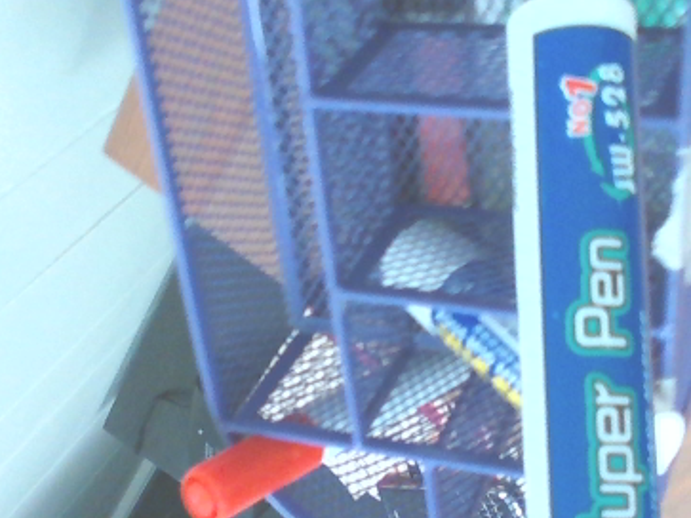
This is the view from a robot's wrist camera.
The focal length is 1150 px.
Can you measure the spot at pixel [358, 233] to the spot at pixel [396, 360]?
Options: 0.035 m | 0.011 m | 0.064 m | 0.020 m
0.035 m
Estimate the camera's range to the spot at pixel [343, 160].
Options: 0.132 m | 0.244 m
0.244 m
Find the depth of the spot at pixel [158, 122].
Options: 0.750 m | 0.235 m | 0.509 m | 0.346 m
0.235 m
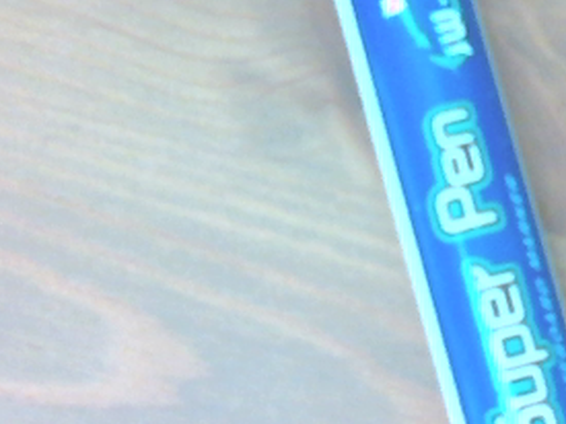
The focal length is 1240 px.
Can you measure the spot at pixel [254, 383] to the spot at pixel [346, 322]?
0.014 m
Estimate the camera's range to the spot at pixel [184, 5].
Options: 0.168 m | 0.404 m | 0.260 m
0.168 m
Find the depth of the spot at pixel [145, 91].
Options: 0.039 m | 0.063 m | 0.103 m | 0.167 m
0.167 m
